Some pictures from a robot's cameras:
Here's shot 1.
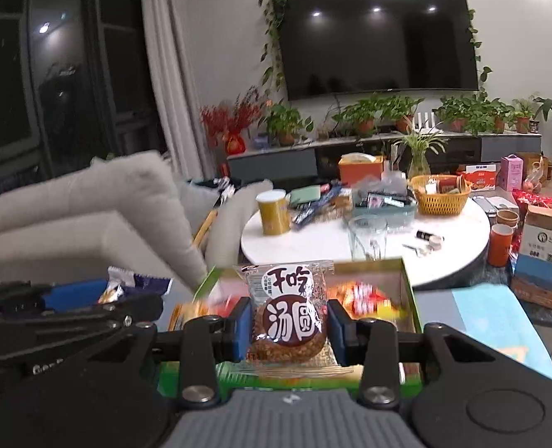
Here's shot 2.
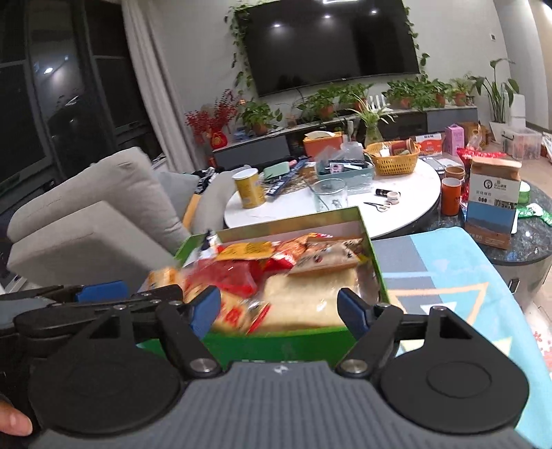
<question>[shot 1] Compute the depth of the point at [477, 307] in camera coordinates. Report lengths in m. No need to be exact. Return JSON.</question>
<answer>{"value_m": 0.3}</answer>
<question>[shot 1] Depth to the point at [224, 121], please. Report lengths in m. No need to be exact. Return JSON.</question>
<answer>{"value_m": 2.3}</answer>
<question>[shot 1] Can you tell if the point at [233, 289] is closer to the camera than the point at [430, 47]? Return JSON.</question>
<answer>{"value": true}</answer>
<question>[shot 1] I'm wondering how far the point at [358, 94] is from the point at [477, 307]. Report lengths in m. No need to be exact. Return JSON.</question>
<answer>{"value_m": 2.2}</answer>
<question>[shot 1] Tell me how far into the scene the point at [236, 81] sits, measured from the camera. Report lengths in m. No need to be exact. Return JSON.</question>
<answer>{"value_m": 2.3}</answer>
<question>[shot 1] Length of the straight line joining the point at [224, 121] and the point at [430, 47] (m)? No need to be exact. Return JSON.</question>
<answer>{"value_m": 1.8}</answer>
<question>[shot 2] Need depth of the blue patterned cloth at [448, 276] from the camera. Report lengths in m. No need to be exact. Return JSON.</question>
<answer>{"value_m": 0.3}</answer>
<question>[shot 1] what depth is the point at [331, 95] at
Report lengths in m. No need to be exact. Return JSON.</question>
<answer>{"value_m": 2.2}</answer>
